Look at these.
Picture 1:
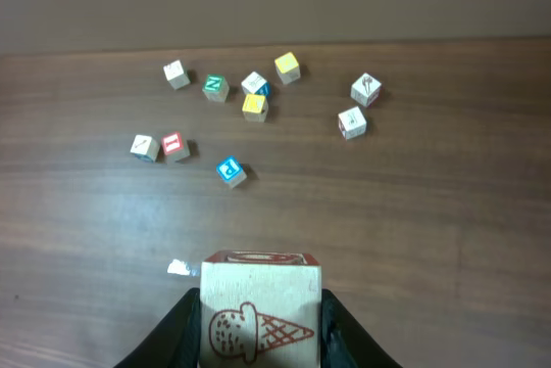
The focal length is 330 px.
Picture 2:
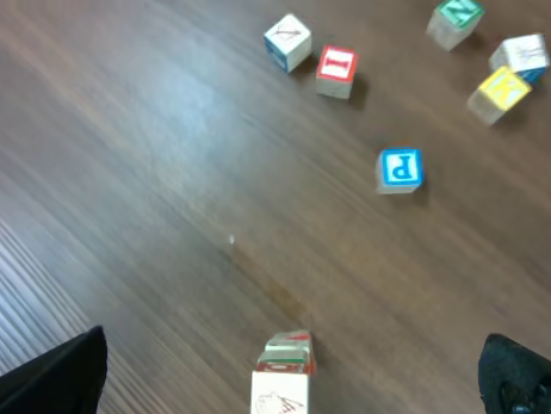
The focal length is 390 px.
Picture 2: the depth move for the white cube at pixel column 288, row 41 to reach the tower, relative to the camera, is closer
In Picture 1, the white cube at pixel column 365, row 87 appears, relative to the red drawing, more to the right.
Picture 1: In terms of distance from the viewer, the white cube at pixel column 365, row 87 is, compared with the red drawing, farther.
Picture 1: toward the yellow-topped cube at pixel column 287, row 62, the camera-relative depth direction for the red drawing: farther
